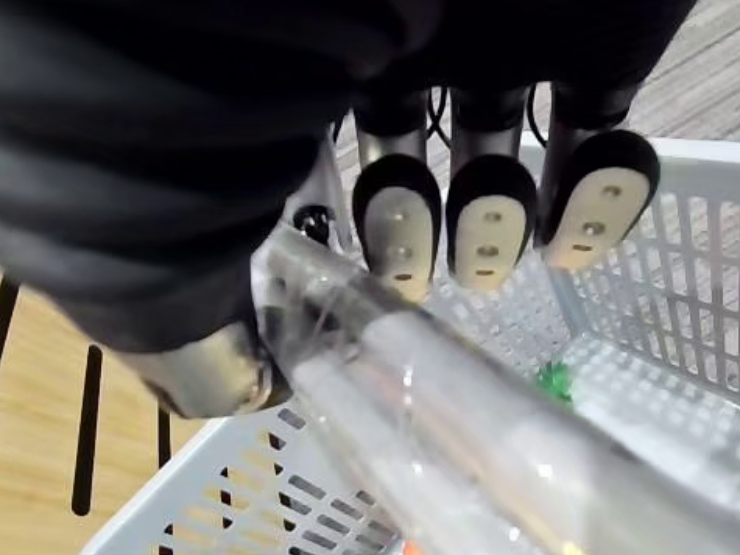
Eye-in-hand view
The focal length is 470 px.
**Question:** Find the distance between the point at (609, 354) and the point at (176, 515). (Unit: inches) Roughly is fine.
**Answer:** About 13 inches, straight-line.

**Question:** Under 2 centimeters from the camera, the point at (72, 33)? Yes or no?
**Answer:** no

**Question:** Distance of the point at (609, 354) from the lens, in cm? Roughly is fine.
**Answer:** About 37 centimeters.

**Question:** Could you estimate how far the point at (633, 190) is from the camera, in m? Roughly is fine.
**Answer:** Maybe 0.10 meters.

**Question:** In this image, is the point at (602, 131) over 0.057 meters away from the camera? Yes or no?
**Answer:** yes

